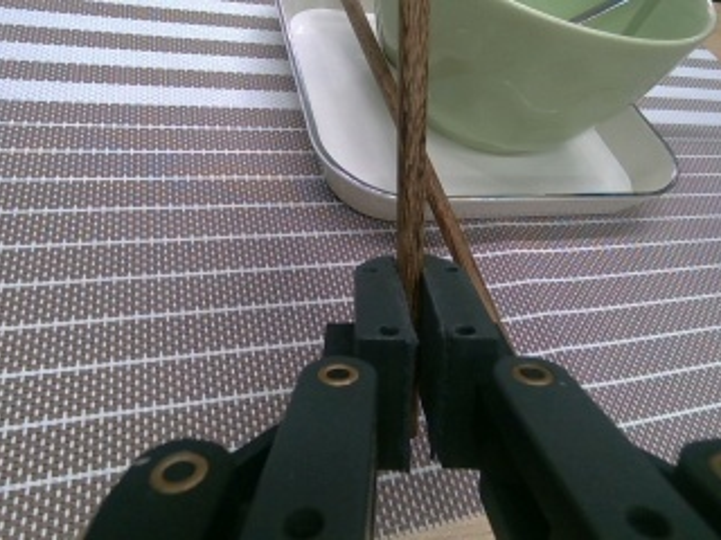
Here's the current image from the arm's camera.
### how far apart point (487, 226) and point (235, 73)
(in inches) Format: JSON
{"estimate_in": 4.6}

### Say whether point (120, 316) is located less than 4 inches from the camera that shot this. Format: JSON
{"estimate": false}

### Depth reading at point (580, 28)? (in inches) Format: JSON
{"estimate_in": 5.2}

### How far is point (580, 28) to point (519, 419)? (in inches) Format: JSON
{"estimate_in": 4.6}

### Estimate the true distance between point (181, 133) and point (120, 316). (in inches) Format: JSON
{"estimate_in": 2.9}

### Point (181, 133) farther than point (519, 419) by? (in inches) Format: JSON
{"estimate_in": 4.2}

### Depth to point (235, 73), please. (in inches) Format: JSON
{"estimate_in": 7.7}

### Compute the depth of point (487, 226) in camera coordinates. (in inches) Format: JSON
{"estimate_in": 7.0}

